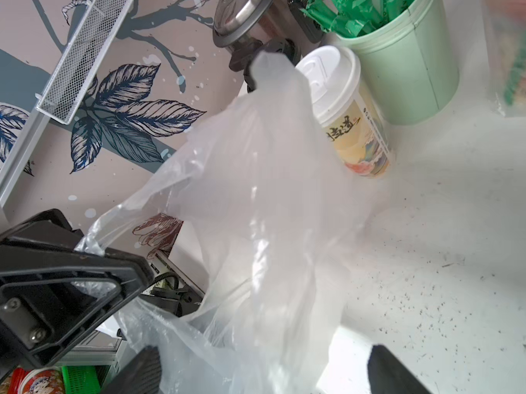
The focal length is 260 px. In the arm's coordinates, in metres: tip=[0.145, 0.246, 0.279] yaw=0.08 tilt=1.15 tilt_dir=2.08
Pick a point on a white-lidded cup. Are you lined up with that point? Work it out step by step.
White-lidded cup: at (344, 110)
Where the gripper would land, going straight down: (441, 368)
Gap right in the picture ≈ 0.008 m, after correcting for the viewing angle (in raw pixels, the point is left of the landing spot)
Gap up in the picture ≈ 0.211 m
Picture right, in the arm's axes = (cos(yaw), sin(yaw)) = (cos(0.08), sin(0.08)) = (0.997, 0.080)
Picture up, in the arm's axes = (-sin(yaw), cos(yaw)) = (-0.080, 0.997)
Move = gap right × picture right + gap up × picture up = 0.008 × (0.997, 0.080) + 0.211 × (-0.080, 0.997) = (-0.009, 0.211) m
New position = tip + move = (0.145, 0.246) + (-0.009, 0.211) = (0.136, 0.457) m
Distance to move = √((-0.009)² + 0.211²) = 0.211 m
Lined up (within 0.02 m)? 0.211 ≥ 0.02, so no
